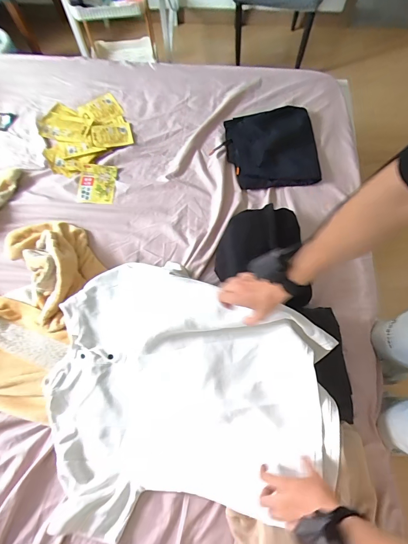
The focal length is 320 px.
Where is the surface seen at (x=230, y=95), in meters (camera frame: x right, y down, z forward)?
(0.090, -0.598, 1.072)

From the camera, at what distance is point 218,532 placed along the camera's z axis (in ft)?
2.140

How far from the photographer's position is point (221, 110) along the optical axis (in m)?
1.028

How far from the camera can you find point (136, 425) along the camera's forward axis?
69.7cm

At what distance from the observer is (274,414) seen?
26.15 inches

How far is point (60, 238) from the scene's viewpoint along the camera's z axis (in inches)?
33.33

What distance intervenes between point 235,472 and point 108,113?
1.085 metres

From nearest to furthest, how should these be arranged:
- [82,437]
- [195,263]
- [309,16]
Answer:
[82,437]
[195,263]
[309,16]

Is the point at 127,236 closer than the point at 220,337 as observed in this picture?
No

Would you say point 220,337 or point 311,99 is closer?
point 220,337

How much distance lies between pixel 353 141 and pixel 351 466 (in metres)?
0.877

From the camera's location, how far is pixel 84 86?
1.098m

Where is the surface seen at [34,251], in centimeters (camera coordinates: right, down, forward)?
(-45.0, -5.5, 84.1)

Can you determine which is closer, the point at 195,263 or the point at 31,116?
the point at 195,263

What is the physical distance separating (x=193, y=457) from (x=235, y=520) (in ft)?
0.443

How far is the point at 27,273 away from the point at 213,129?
2.312ft

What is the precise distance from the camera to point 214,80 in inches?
42.00

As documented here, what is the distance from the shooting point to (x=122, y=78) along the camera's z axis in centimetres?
108.3

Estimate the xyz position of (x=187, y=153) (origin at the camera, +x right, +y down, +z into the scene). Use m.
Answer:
(-0.053, -0.370, 0.989)

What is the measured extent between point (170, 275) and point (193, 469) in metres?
0.420

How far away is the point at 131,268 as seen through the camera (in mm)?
805

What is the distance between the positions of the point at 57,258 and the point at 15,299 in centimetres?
18.8

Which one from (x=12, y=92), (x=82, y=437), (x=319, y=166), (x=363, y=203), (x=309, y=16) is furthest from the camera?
(x=309, y=16)
